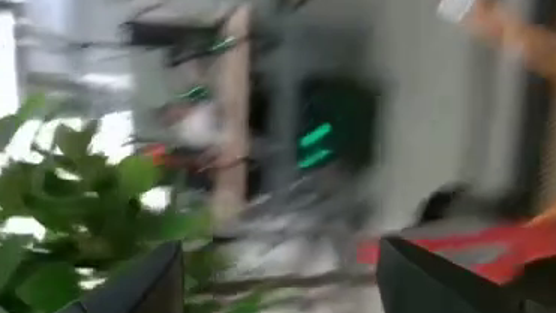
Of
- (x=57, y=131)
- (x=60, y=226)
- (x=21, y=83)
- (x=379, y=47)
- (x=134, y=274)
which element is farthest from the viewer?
(x=21, y=83)

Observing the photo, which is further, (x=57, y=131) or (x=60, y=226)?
(x=57, y=131)

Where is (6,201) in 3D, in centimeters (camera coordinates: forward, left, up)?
(22.5, 13.2, -2.2)

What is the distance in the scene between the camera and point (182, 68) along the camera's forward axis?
376.7cm

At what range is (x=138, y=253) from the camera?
0.816ft

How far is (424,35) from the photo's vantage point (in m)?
2.325

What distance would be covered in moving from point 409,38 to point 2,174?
2.426 meters

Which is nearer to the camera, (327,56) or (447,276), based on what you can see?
(447,276)

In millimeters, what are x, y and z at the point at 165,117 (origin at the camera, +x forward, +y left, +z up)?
(3697, 871, 297)

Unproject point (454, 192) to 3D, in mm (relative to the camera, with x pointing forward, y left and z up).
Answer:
(349, -123, -26)

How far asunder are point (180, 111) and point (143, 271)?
3547 mm

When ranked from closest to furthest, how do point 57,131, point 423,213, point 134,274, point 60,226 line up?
point 134,274
point 60,226
point 57,131
point 423,213

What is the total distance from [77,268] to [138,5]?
3.917m

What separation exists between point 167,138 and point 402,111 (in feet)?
6.000

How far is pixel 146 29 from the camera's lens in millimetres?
3781

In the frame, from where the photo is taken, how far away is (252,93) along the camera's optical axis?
9.624 feet

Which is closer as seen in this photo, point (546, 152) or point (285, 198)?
point (546, 152)

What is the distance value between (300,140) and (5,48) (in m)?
2.513

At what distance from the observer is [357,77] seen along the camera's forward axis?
2.789 metres

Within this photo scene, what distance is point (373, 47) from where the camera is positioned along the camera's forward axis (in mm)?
2873

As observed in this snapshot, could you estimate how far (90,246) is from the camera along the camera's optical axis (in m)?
0.239

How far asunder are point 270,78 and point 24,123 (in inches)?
107.11

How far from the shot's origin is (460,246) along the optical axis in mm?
250
